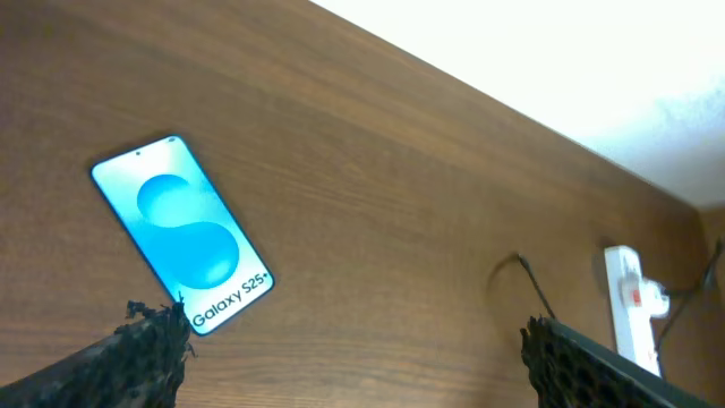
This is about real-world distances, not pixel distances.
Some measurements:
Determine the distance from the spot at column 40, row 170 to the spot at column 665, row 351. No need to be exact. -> 0.86 m
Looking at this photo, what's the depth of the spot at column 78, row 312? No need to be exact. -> 0.26 m
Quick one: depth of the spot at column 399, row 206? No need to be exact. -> 0.42 m
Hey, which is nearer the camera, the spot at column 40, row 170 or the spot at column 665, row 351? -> The spot at column 40, row 170
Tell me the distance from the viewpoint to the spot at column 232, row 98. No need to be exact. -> 0.36 m
